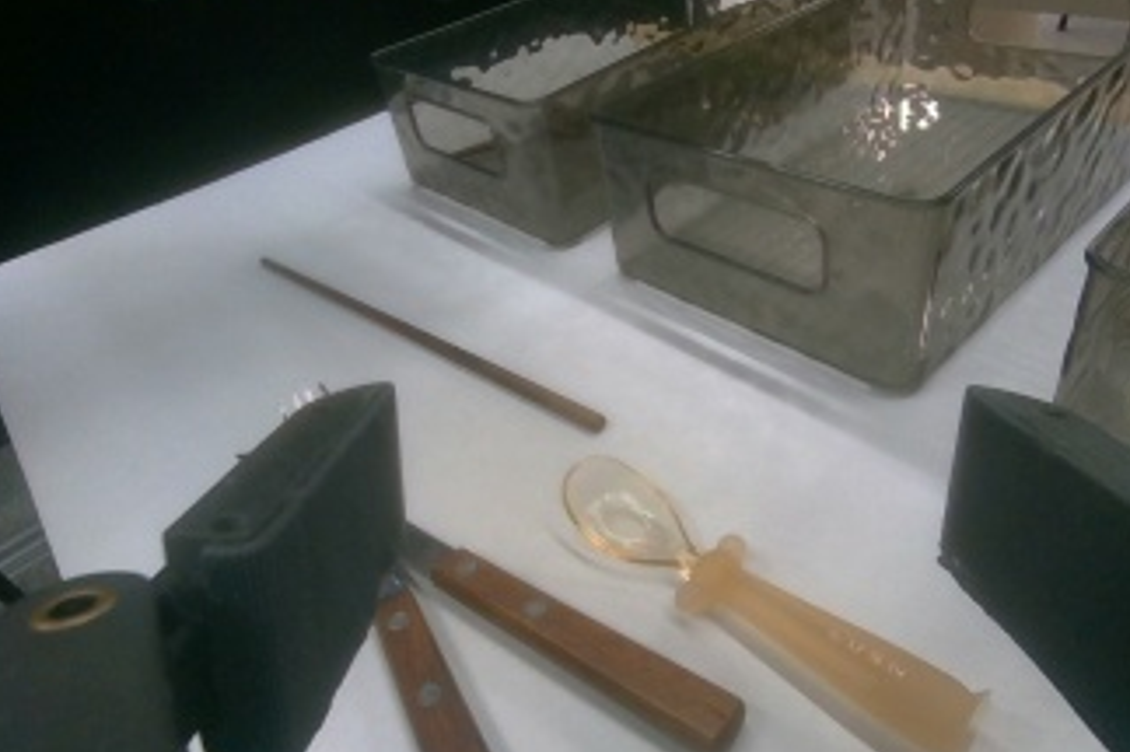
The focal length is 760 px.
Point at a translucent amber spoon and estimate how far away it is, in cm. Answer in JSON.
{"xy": [879, 690], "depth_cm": 17.9}
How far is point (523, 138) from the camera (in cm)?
35.0
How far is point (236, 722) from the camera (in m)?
0.067
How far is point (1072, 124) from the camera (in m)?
0.268
